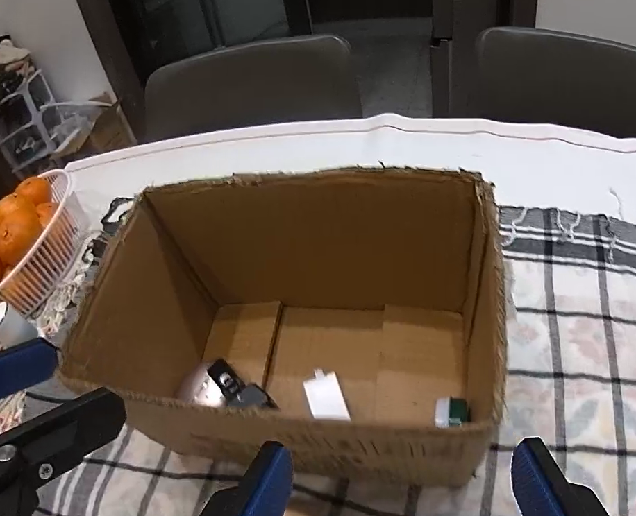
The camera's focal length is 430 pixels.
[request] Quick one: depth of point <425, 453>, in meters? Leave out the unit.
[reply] 0.168
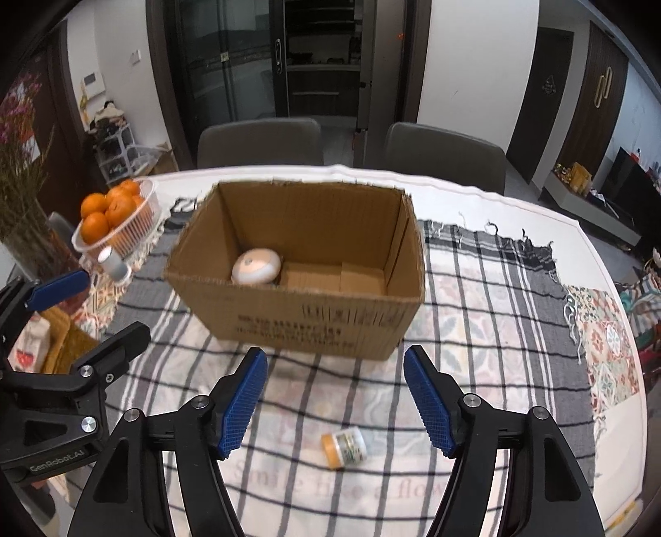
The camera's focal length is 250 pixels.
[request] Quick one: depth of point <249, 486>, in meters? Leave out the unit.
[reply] 0.208
